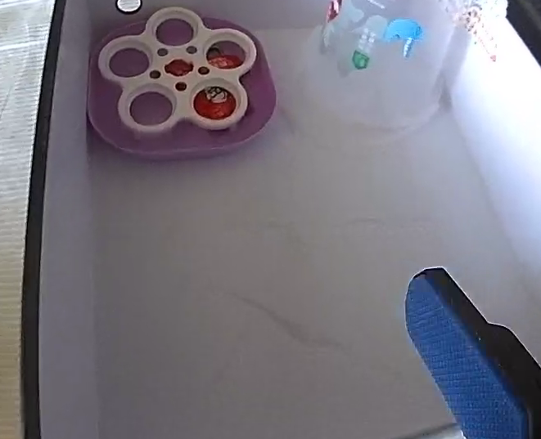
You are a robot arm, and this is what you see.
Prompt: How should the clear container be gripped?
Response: Gently, by its sides

Prompt: For this photo, is the black-rimmed box located at (41, 221) or the white flower-shaped insert located at (180, 82) closer to the camera? Answer in a sentence.
Response: Measured from the camera, the closer of the black-rimmed box located at (41, 221) and the white flower-shaped insert located at (180, 82) is the black-rimmed box.

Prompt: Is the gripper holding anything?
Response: No, the gripper isn't holding anything.

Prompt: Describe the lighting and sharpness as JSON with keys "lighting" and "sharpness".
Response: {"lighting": "dim and uneven, brighter at right", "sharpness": "slightly soft"}

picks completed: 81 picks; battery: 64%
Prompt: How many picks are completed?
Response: 81 picks

